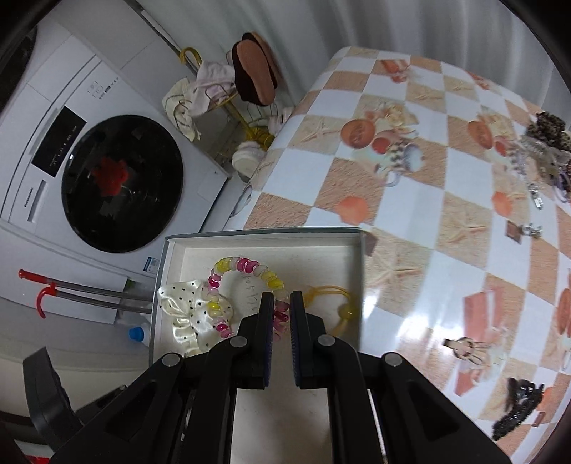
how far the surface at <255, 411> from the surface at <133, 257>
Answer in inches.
31.2 inches
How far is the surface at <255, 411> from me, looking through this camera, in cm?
16.8 centimetres
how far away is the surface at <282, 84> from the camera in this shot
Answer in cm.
66.8 centimetres
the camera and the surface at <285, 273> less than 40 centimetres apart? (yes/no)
yes
